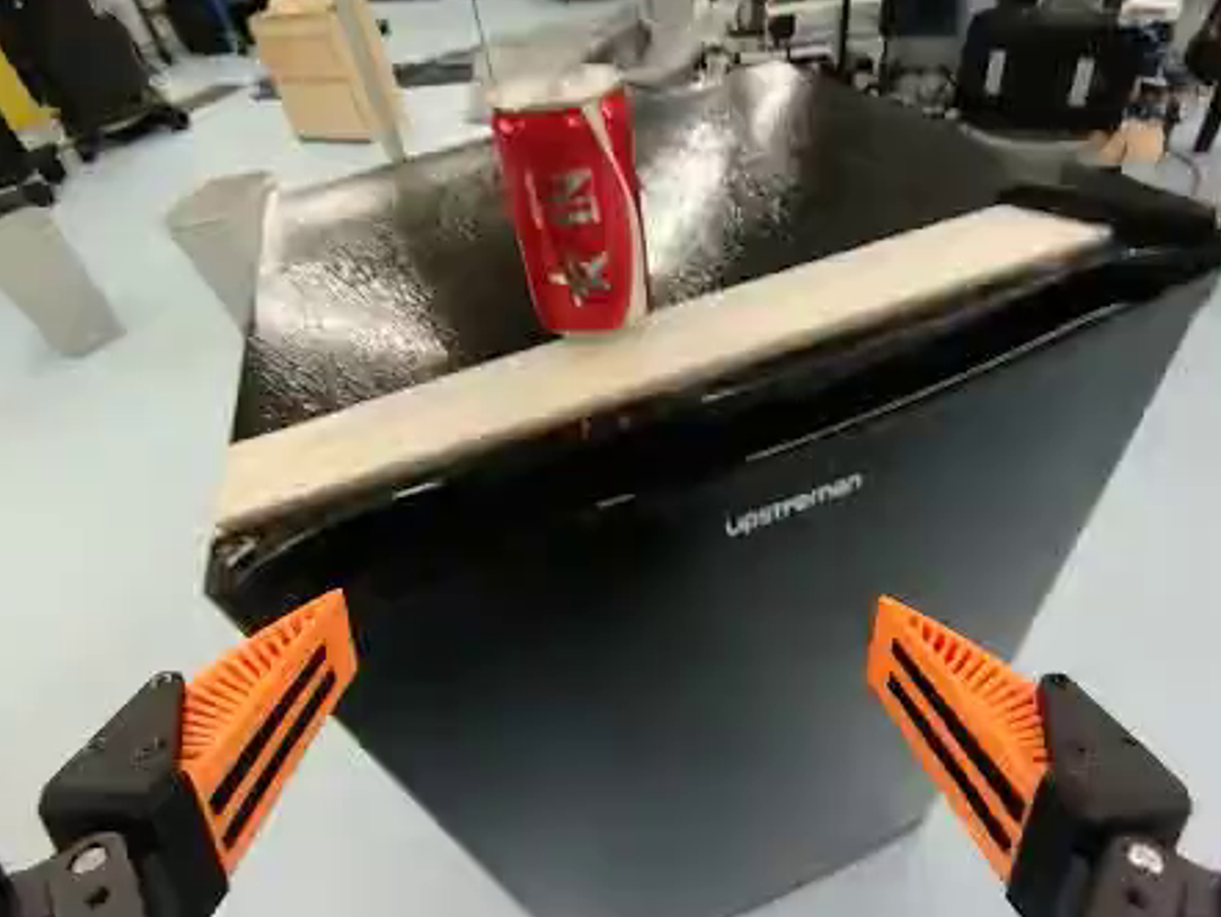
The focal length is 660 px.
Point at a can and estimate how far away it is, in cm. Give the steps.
Position in the image: (573, 205)
Edges: (510, 215), (637, 192)
Size in the image = sqrt((637 - 510)**2 + (215 - 192)**2) = 129 px
Real size ~ 5.5 cm
Distance = focal length * real size / size in the image = 660 * 5.5 / 129 = 28.1 cm
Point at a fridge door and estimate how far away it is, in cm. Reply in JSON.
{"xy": [675, 606], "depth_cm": 33.4}
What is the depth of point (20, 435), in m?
1.822
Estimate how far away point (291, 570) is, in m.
0.260
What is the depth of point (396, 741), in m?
0.329
